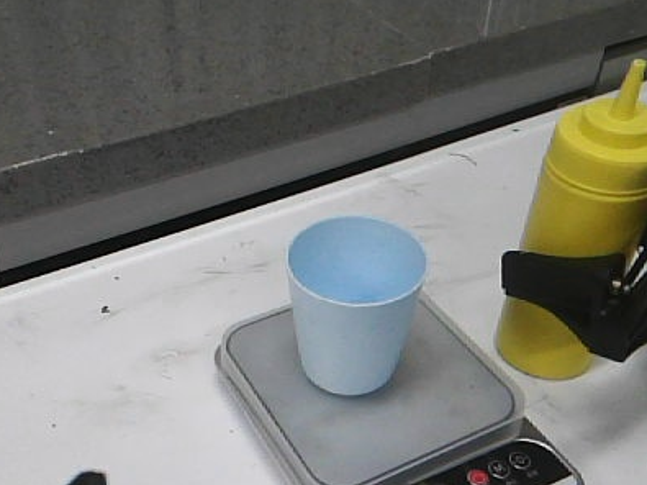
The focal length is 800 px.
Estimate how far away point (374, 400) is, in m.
0.461
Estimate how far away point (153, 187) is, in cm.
60.5
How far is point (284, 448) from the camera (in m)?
0.444
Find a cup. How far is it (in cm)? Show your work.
Position in the image: (356, 267)
Edge pixels: (357, 217), (357, 394)
Apparent span = 394 - 217 = 177 px
Actual span ≈ 9.9 cm
Depth = focal length · actual span / apparent span = 800 · 9.9 / 177 = 44.7 cm
